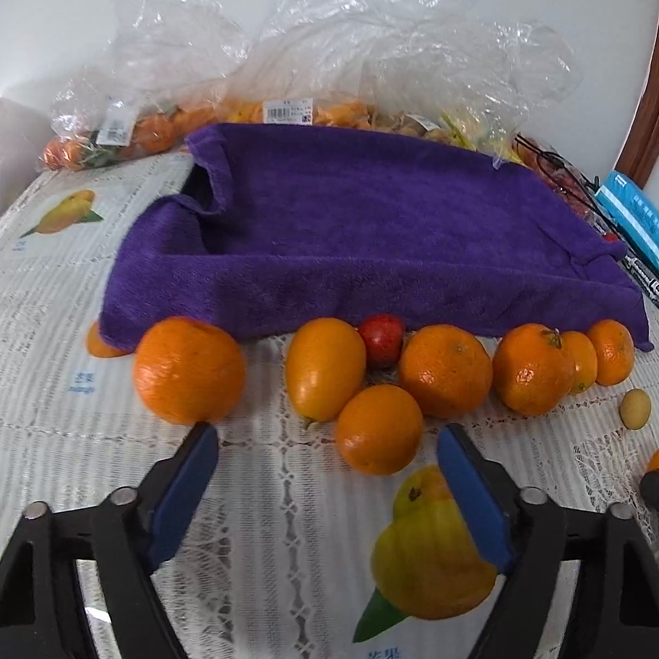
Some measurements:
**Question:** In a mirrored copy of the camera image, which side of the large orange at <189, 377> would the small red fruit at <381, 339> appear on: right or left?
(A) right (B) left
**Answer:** B

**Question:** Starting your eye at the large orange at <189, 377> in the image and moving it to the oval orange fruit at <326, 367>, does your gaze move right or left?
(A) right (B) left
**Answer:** A

